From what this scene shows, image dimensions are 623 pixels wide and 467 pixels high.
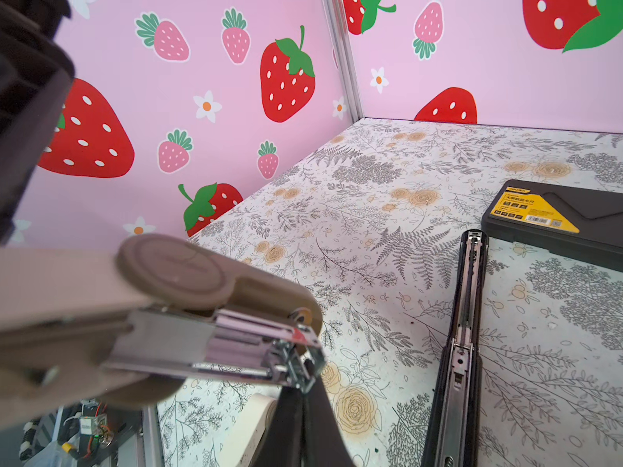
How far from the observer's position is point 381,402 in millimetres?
251

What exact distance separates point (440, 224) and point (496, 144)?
0.22 m

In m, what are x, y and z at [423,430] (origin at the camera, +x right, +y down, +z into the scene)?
(0.093, 0.154, 0.226)

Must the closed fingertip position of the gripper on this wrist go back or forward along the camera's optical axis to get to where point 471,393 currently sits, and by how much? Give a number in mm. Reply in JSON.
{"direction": "forward", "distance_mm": 117}

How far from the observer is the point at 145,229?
1.988 ft

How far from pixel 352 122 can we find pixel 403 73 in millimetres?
221

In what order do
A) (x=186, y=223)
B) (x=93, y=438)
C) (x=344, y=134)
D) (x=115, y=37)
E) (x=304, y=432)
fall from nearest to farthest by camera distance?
(x=304, y=432)
(x=93, y=438)
(x=115, y=37)
(x=186, y=223)
(x=344, y=134)

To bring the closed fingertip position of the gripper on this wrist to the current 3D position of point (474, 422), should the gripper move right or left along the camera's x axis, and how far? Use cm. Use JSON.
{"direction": "right", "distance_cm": 13.2}

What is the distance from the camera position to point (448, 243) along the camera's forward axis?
0.35 m

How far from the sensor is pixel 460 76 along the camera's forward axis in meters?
0.55

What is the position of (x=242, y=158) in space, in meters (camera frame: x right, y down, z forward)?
(-0.184, -0.185, 0.683)

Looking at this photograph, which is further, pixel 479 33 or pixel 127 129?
pixel 127 129

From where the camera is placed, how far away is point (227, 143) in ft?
2.12

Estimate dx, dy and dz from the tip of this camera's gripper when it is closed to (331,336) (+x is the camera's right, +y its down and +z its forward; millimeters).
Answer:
(28, 65, 216)

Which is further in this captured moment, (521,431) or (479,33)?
(479,33)

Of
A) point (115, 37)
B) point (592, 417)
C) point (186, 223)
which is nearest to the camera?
point (592, 417)

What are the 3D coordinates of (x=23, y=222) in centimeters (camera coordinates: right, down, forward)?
(-55.6, -2.0, 48.3)

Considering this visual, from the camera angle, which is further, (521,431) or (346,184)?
(346,184)

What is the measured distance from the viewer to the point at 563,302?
26.2 cm

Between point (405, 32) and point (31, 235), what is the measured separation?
0.88 m

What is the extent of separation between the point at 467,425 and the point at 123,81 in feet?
2.31

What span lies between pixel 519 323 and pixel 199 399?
0.35 m

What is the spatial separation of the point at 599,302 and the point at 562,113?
0.37m

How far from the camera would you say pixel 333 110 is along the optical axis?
0.80 metres

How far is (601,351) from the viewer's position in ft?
0.74

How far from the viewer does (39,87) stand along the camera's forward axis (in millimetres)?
63

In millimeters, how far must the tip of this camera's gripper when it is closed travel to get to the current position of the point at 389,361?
210
